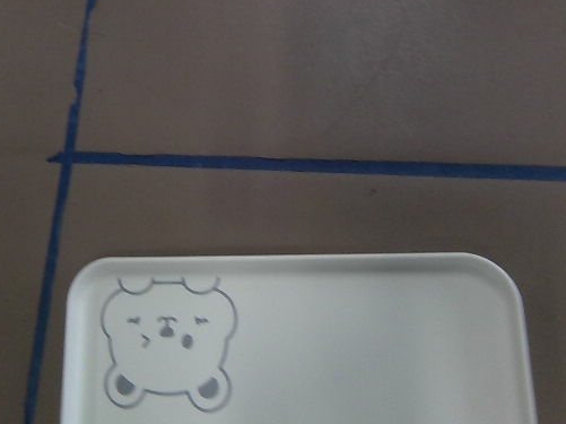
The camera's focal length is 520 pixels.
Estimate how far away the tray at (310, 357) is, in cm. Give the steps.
Real size: about 29.9 cm
Edges: (64, 356), (528, 356)
Apparent size = 528 - 64 = 464 px
Distance from the camera = focal length * real size / apparent size = 520 * 29.9 / 464 = 33.5 cm
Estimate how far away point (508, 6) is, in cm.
37.4
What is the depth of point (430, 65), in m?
0.383
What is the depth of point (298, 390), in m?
0.342
